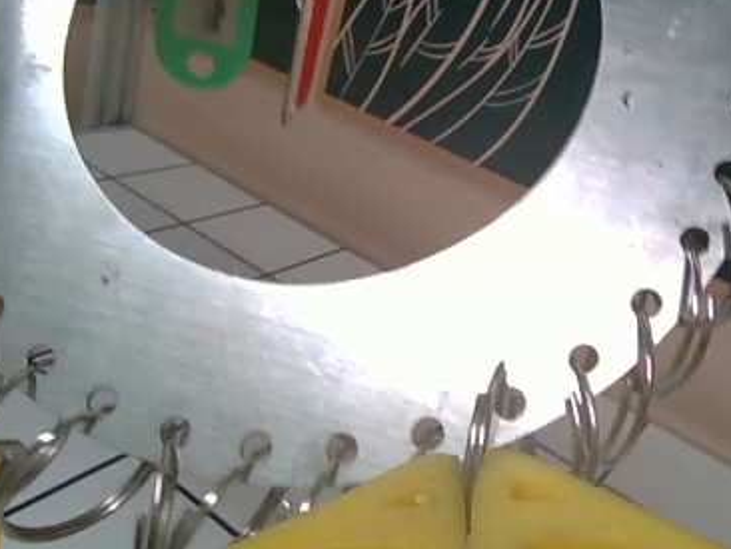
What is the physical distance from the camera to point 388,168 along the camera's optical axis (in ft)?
2.37

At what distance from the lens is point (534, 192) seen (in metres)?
0.11

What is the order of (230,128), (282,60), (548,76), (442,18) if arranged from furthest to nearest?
1. (230,128)
2. (282,60)
3. (442,18)
4. (548,76)

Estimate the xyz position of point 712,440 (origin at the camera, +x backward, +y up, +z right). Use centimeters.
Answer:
(-58.6, -12.6, 26.4)

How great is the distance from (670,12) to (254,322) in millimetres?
76

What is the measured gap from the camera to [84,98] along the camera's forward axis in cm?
90.3

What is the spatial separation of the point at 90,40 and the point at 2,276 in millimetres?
830

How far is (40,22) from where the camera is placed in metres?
0.13

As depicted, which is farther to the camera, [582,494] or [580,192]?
[580,192]

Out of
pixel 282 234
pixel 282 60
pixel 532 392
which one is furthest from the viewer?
pixel 282 60

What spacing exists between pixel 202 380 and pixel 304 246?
23.61 inches

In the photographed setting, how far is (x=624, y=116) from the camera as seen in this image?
0.11 metres

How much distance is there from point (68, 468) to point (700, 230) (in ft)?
1.28

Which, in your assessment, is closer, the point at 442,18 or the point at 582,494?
the point at 582,494

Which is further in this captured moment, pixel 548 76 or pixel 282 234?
pixel 282 234

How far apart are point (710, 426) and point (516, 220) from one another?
55.1cm

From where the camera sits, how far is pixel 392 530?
0.244 ft

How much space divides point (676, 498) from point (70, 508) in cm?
35.8

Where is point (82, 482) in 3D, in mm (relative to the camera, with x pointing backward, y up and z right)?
(-421, -103, -140)

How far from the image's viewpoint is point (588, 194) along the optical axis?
0.11 meters

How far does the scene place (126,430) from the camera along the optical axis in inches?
4.44

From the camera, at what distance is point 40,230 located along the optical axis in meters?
0.12

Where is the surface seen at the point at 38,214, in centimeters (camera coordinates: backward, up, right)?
(-12.3, 0.9, -4.8)
